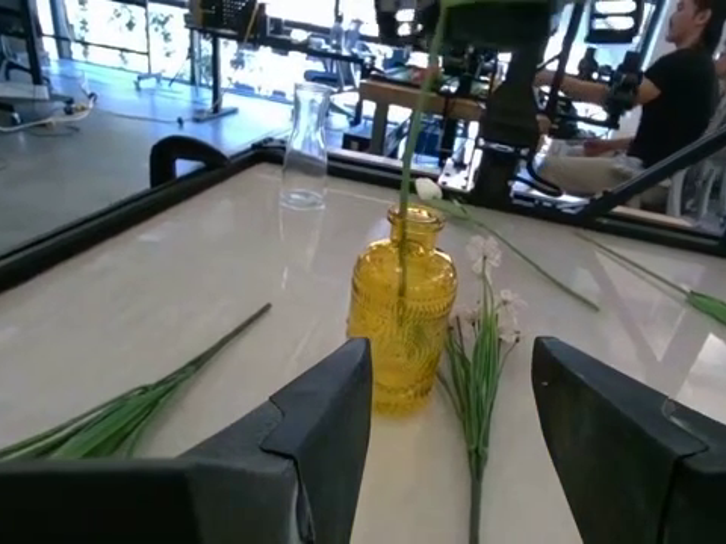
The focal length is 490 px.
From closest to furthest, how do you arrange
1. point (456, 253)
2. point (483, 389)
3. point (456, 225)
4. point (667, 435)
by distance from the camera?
point (667, 435) < point (483, 389) < point (456, 253) < point (456, 225)

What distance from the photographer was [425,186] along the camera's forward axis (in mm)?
697

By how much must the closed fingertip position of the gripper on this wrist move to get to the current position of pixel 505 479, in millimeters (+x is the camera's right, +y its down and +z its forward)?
(67, 106, 180)

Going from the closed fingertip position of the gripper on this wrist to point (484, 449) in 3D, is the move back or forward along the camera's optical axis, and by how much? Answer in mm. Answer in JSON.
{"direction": "forward", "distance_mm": 191}

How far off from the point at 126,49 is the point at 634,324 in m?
4.794

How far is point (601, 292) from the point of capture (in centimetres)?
52.6

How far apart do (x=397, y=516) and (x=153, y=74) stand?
483.6 cm

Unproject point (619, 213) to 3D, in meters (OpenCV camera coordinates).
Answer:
(0.406, -0.092, 0.741)

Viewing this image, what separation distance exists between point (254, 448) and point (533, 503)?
265mm

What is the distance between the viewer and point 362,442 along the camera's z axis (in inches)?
3.69

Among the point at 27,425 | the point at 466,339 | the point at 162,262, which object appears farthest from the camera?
the point at 162,262

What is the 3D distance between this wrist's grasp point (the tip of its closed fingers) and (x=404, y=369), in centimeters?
20.6

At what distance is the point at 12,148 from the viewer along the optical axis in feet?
10.314

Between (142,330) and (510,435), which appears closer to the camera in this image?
(510,435)

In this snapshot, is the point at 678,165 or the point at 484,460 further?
the point at 678,165

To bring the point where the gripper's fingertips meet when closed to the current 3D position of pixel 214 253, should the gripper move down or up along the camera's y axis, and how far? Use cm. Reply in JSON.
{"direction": "up", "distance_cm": 3.9}

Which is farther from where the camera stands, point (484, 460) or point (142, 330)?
point (142, 330)

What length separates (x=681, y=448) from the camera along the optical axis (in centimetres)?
5.7

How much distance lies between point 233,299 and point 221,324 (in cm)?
3.8

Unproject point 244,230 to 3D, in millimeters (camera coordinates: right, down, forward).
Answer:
(-129, -46, 553)

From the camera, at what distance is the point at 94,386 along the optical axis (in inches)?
12.64

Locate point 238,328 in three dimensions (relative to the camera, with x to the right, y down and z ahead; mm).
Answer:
(-95, 44, 387)

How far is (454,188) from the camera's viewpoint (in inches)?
28.48

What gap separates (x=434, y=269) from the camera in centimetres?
29.4

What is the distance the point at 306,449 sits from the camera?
0.063 meters

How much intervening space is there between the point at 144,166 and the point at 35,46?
1520 mm

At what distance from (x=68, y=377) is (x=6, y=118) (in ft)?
13.210
